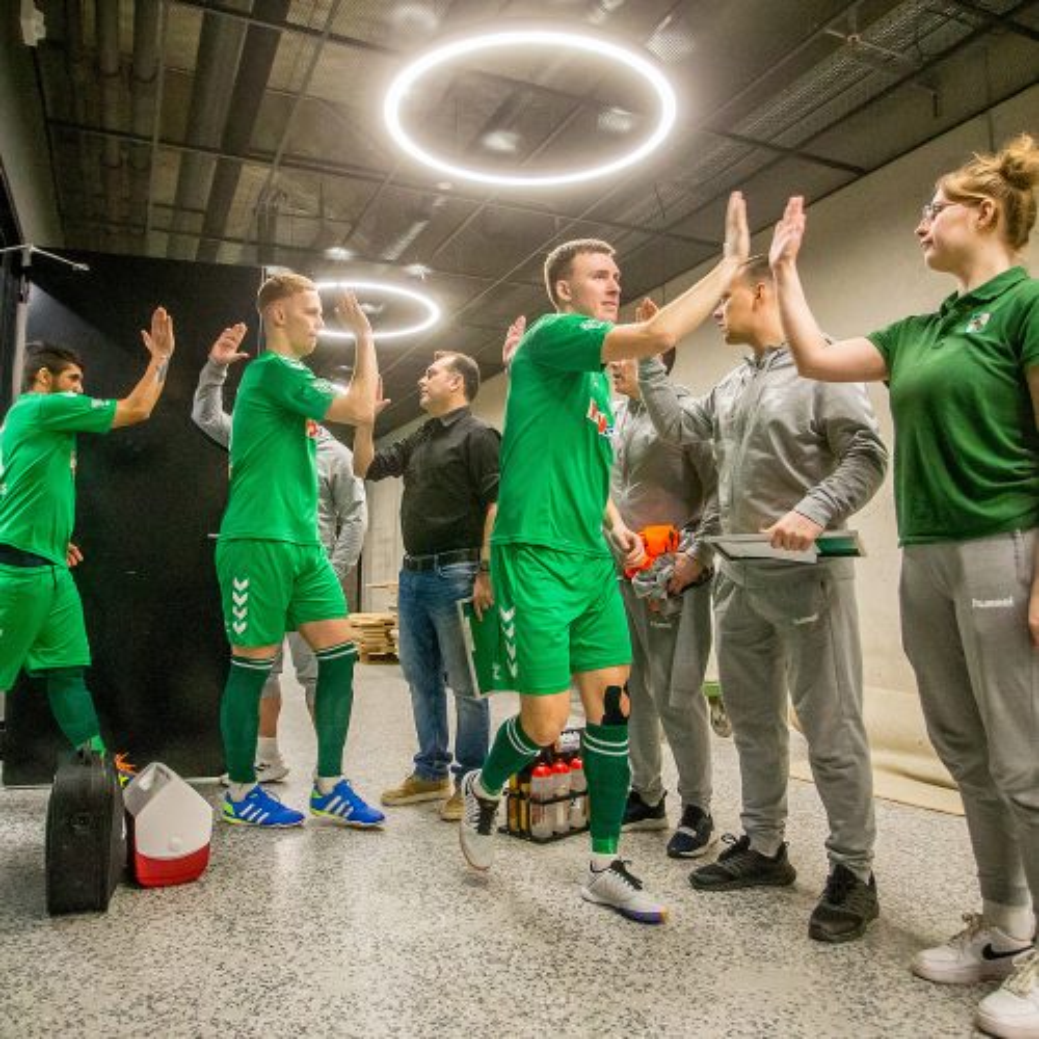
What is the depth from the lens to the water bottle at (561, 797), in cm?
300.6
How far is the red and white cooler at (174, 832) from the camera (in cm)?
248.8
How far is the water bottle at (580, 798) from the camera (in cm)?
305.7
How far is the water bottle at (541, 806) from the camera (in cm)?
295.9
